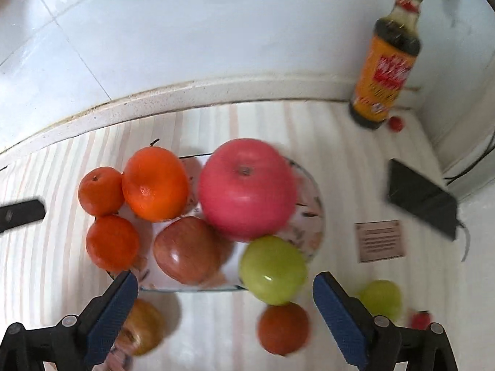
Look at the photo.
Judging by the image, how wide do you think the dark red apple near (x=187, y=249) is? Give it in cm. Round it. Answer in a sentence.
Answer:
The breadth of the dark red apple near (x=187, y=249) is about 6 cm.
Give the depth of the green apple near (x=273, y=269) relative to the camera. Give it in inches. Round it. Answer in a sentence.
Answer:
Measured from the camera, the green apple near (x=273, y=269) is 7 in away.
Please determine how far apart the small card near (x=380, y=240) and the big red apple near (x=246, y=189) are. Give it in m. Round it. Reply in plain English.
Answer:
Straight-line distance, the small card near (x=380, y=240) to the big red apple near (x=246, y=189): 0.19 m.
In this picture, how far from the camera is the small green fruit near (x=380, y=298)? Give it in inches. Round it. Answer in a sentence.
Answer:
The small green fruit near (x=380, y=298) lies at roughly 7 in from the camera.
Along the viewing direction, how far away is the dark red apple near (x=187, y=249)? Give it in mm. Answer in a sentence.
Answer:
The z-distance from the camera to the dark red apple near (x=187, y=249) is 194 mm.
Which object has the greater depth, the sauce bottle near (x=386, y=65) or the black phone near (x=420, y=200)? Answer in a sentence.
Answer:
Between the sauce bottle near (x=386, y=65) and the black phone near (x=420, y=200), the more distant from the lens is the black phone.
